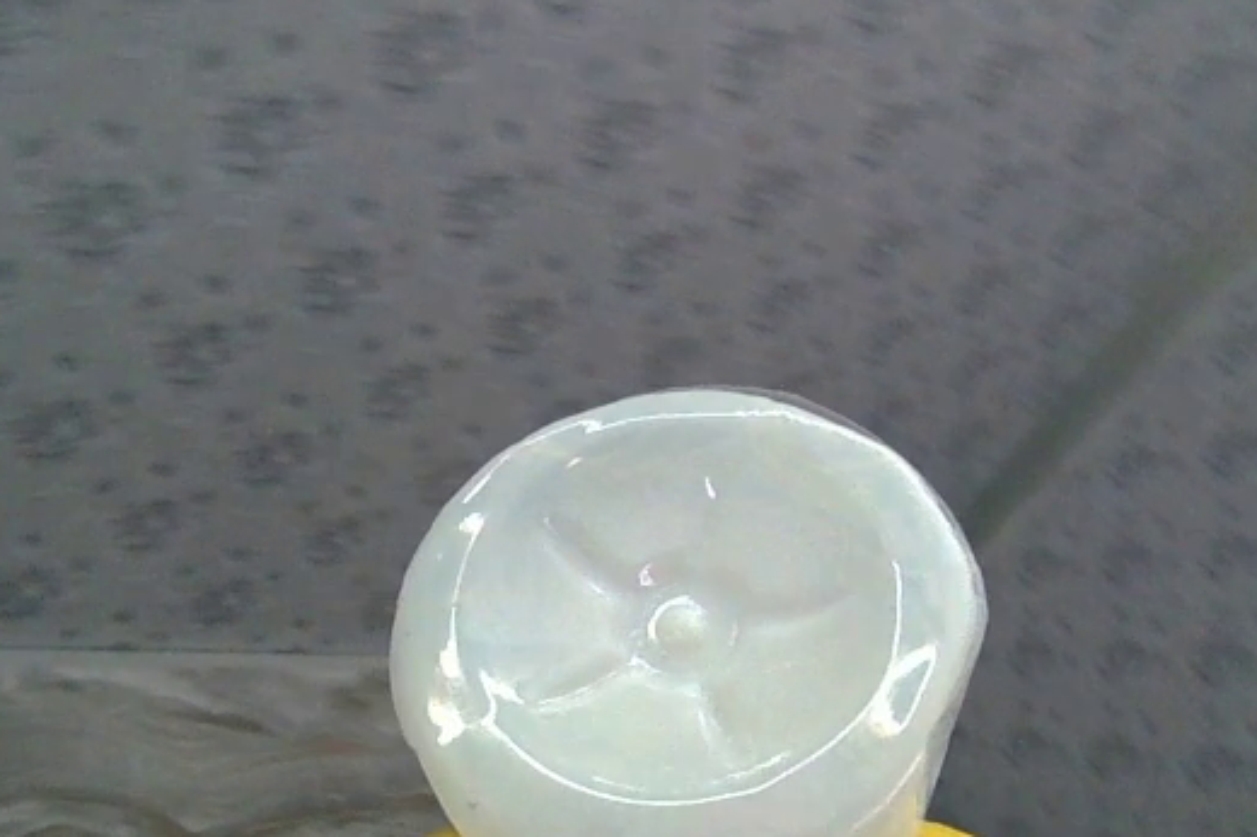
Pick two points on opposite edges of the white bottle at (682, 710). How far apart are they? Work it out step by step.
Physical size ≈ 4.6 cm
Edges: (396, 625), (931, 785)
Size in pixels = √((931 − 396)² + (785 − 625)²) = 558 px
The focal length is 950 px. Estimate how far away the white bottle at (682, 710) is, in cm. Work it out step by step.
Distance from the camera = focal length × physical size ÷ size in pixels = 950 × 4.6 ÷ 558 = 7.8 cm
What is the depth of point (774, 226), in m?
0.62
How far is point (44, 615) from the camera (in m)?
0.59
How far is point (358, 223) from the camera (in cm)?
50.5
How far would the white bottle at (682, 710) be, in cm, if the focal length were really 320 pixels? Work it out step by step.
Distance from the camera = focal length × physical size ÷ size in pixels = 320 × 4.6 ÷ 558 = 2.6 cm
